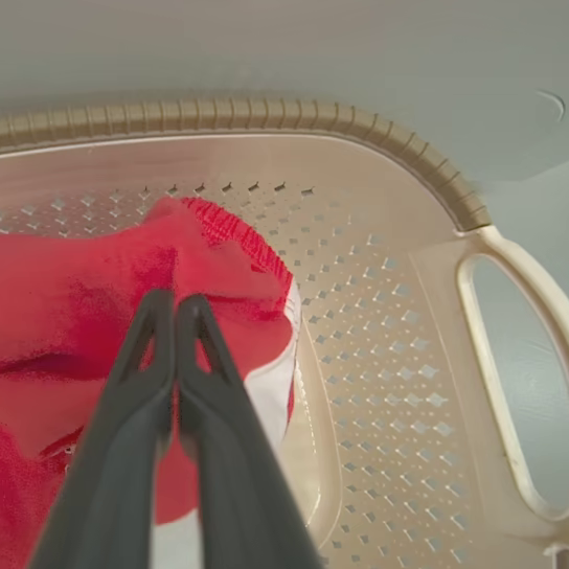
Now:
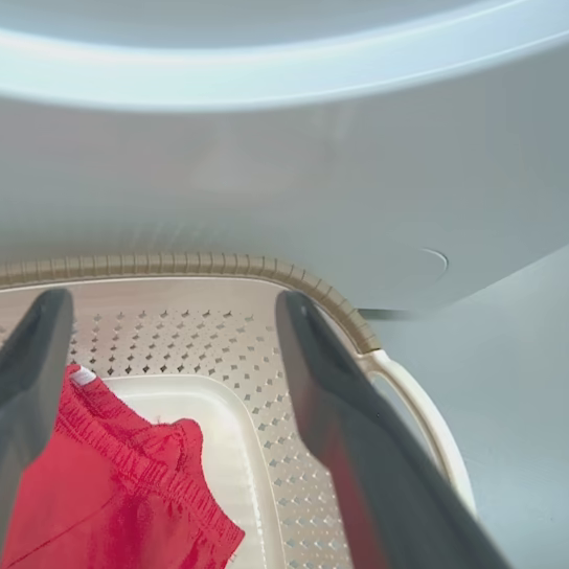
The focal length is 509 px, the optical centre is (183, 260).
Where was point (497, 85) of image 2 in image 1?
out of view
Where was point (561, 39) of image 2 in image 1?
out of view
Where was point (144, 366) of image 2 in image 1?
hidden
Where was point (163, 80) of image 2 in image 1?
out of view
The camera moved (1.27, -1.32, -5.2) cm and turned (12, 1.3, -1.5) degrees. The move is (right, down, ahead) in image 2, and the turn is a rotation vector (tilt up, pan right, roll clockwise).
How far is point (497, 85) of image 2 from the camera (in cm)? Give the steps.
Match in image 1: out of view, so can't triangulate
Depth by eye ≈ 18.7 cm
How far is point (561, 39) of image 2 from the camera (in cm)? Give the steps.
Match in image 1: out of view, so can't triangulate
Depth by eye ≈ 16.9 cm
